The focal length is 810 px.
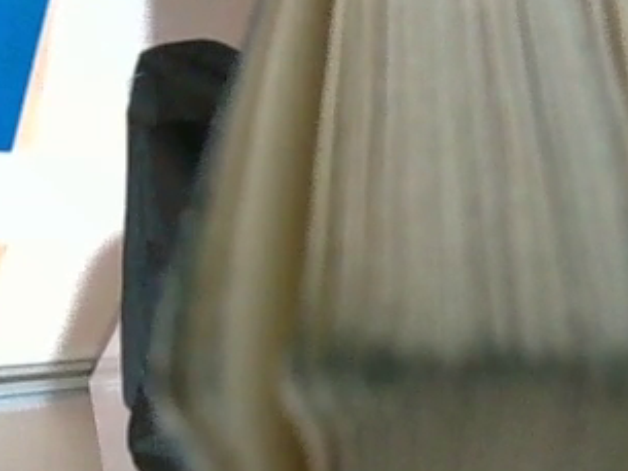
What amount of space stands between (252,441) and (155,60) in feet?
1.294

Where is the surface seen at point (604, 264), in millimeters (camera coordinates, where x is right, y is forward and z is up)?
(19, 51, -2)

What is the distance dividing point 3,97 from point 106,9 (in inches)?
4.26

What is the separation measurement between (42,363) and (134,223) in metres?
0.563

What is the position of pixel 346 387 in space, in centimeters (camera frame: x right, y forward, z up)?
(0.2, 4.9, -0.9)

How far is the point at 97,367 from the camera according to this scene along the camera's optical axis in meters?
0.938

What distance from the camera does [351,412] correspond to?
4.9 cm

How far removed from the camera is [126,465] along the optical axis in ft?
2.742

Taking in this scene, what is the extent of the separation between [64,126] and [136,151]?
22.3 centimetres

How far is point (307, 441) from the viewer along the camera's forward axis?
0.051m

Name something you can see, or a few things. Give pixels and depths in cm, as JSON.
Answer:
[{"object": "book", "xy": [462, 260], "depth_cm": 5.1}]

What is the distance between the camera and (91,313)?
2.915 ft

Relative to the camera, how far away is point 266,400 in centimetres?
5.2

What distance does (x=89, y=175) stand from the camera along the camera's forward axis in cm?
69.4

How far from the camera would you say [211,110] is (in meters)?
0.403
